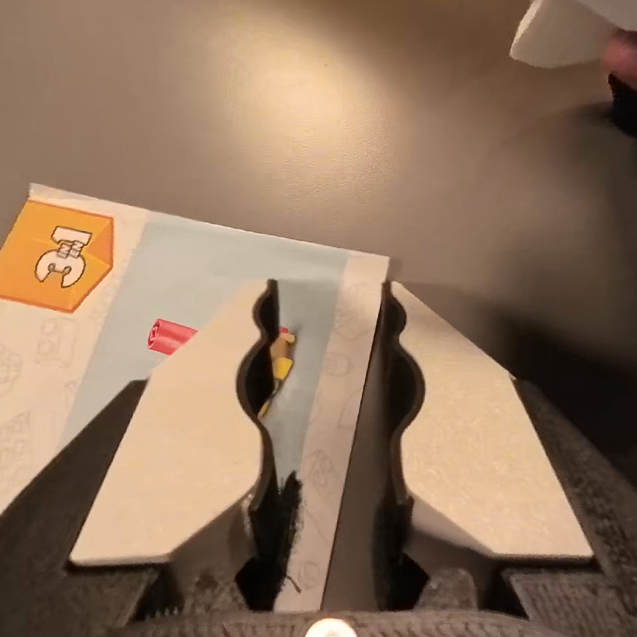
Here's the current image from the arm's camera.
(1) Let me know the depth of the surface at column 308, row 299.
A: 6 inches
B: 2 inches
C: 3 inches
Solution: A
(2) How far away from the viewer does the surface at column 350, row 449 sit?
A: 21 inches
B: 9 inches
C: 13 inches
D: 5 inches
Solution: D
(3) Looking at this photo, what's the depth of the surface at column 239, row 73?
A: 7 inches
B: 4 inches
C: 13 inches
Solution: A
